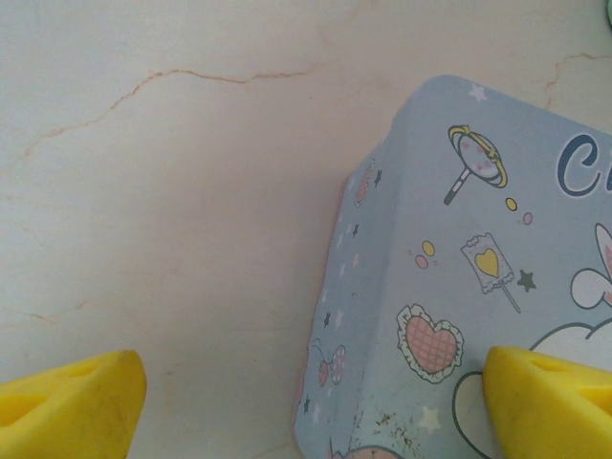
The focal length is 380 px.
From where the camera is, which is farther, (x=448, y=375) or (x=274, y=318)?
(x=274, y=318)

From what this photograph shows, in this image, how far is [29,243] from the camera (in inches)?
5.56

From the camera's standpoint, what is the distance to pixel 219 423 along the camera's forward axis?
0.467ft

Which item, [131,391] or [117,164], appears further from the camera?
[117,164]

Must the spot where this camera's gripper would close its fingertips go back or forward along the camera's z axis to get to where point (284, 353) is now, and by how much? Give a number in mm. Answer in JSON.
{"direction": "forward", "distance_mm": 60}

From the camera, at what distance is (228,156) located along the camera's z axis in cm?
16.6

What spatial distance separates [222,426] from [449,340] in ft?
0.319

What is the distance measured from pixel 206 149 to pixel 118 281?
65 millimetres

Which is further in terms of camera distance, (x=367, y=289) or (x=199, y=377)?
(x=199, y=377)

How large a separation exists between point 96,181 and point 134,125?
0.029 meters

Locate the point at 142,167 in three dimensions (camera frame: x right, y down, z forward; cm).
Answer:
(-6.9, -2.6, 15.7)

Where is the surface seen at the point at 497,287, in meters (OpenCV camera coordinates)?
(0.049, 0.015, 0.097)

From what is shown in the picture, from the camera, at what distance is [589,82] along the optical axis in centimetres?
23.2

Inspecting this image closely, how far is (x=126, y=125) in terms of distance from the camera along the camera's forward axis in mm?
159

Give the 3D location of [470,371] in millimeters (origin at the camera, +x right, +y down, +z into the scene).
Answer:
(40, 35, 91)

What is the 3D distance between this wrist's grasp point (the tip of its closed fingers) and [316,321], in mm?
57

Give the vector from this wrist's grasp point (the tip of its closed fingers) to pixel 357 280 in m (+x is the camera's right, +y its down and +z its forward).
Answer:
(0.014, -0.019, 0.019)

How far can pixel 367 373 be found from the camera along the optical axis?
0.281 feet

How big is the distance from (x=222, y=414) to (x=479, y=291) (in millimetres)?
106

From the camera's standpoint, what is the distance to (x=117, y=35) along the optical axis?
0.549 ft

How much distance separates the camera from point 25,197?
144 millimetres

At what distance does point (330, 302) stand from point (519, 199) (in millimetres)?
70

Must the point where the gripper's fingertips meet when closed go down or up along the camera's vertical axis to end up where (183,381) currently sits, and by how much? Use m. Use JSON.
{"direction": "down", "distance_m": 0.023}

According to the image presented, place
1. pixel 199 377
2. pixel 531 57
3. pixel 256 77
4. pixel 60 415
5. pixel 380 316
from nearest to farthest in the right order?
pixel 60 415
pixel 380 316
pixel 199 377
pixel 256 77
pixel 531 57

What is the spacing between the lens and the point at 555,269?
10.1cm

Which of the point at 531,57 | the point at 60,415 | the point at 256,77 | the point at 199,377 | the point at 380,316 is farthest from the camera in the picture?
the point at 531,57
